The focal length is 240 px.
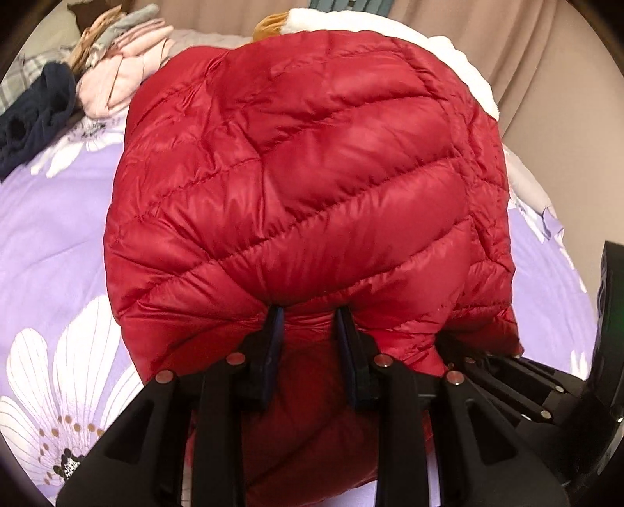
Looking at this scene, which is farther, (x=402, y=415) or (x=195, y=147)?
(x=195, y=147)

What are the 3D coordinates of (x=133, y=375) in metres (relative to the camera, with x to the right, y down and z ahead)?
(-0.097, 0.064, 0.091)

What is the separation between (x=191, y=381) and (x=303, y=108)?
0.347 feet

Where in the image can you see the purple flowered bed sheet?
(50, 234)

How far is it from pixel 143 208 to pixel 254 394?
0.293 ft

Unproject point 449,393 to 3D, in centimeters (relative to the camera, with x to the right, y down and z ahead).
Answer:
(4.3, 4.3, 5.7)

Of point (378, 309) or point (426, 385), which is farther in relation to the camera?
point (378, 309)

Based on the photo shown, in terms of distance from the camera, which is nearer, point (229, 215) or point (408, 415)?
point (408, 415)

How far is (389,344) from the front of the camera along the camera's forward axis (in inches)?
3.90

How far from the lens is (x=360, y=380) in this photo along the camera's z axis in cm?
6.9

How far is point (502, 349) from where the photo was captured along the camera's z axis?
0.130m

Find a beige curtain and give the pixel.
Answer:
(546, 78)

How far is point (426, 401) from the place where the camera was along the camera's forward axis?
0.062 metres

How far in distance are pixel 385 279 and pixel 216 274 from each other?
2.67 inches

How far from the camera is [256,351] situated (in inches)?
3.11

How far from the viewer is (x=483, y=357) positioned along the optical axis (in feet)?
0.418

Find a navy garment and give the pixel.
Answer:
[35, 113]

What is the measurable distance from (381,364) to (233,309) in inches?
2.50

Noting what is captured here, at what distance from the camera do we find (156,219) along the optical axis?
8.6cm

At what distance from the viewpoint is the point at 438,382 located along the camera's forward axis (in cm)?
6.7
